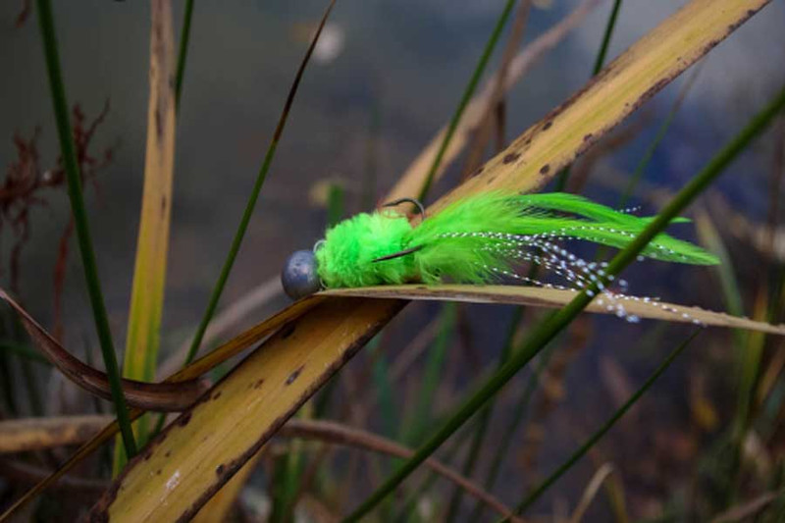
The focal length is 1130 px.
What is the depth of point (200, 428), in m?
0.160
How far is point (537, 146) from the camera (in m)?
0.171
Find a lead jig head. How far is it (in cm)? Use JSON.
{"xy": [300, 275], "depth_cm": 19.4}
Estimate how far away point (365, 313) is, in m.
0.166
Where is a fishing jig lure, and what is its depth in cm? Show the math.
Location: (473, 244)
Edges: (287, 262), (714, 256)
Apparent span = sqrt((714 - 287)^2 + (262 - 256)^2) = 427 px
Real span ≈ 6.9 cm
Depth = focal length * real span / apparent span = 1130 * 6.9 / 427 = 18.3 cm
